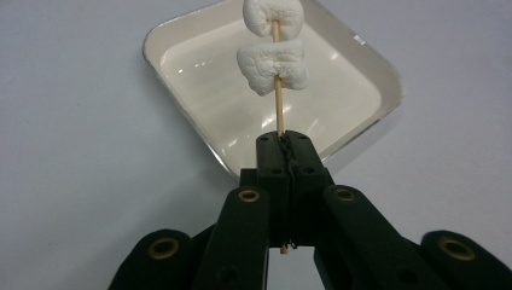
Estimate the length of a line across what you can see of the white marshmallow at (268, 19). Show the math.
Real span ≈ 2.3 cm
Opposite edges: (244, 19), (302, 19)
Apparent span = 302 − 244 = 58 px
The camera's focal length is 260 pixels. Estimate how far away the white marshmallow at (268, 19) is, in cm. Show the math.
Distance = focal length × real span / apparent span = 260 × 2.3 / 58 = 10.3 cm
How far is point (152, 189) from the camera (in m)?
0.156
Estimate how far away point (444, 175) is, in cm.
18.2
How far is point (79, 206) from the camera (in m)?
0.147
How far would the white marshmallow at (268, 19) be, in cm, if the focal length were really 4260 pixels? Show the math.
Distance = focal length × real span / apparent span = 4260 × 2.3 / 58 = 168.9 cm
